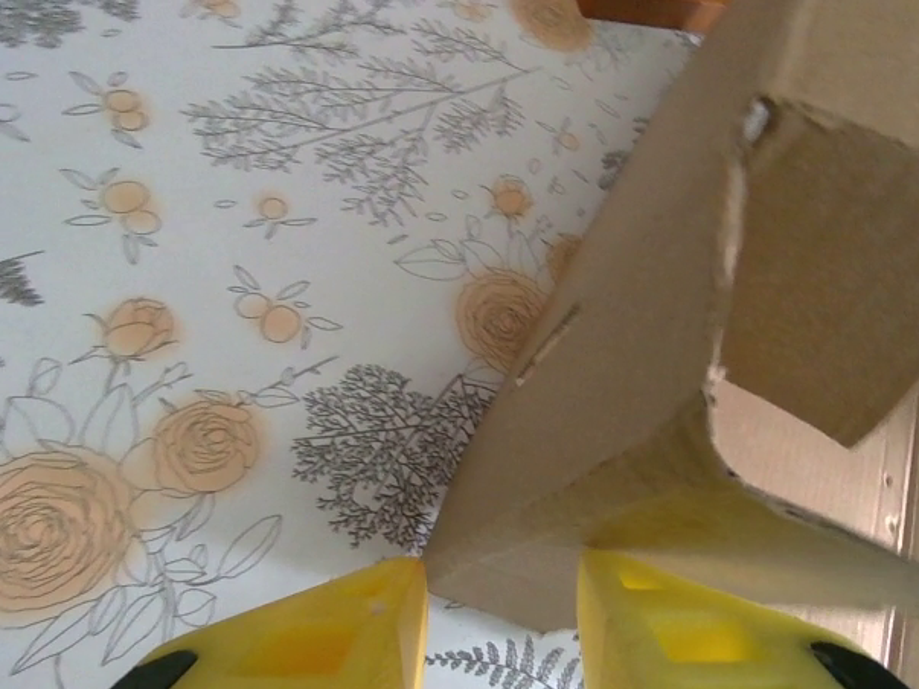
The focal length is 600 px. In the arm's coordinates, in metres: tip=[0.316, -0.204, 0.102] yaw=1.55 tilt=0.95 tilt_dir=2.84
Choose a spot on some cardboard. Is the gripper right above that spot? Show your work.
Cardboard: pixel (784, 229)
Spot straight below the gripper: (396, 612)
Error right in the image ≈ 0.025 m
Error up in the image ≈ 0.042 m
Image right, in the arm's axes = (cos(yaw), sin(yaw)) = (cos(1.55), sin(1.55)) = (0.021, 1.000)
Image up, in the arm's axes = (-sin(yaw), cos(yaw)) = (-1.000, 0.021)
Move = error right × image right + error up × image up = 0.025 × (0.021, 1.000) + 0.042 × (-1.000, 0.021) = (-0.041, 0.026) m
Goal = tip + move = (0.316, -0.204) + (-0.041, 0.026) = (0.275, -0.178) m
Length of the move = √((-0.041)² + 0.026²) = 0.049 m
Lined up (within 0.02 m)? 0.049 ≥ 0.02, so no
